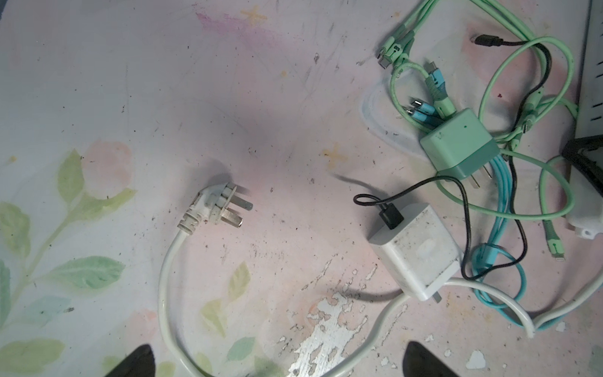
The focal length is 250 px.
Query: depth from camera for the three-pin plug at column 218, row 208
Report lengths in cm. Round it. Just the number.
Result: 20
Query: What's the depth to the green charger at column 459, row 145 in cm? Round it. Just the number.
Result: 23
Query: How long would a straight line from pixel column 386, row 40 to the green charger at column 459, row 145 be in cm? Round it. Just the number.
Result: 11
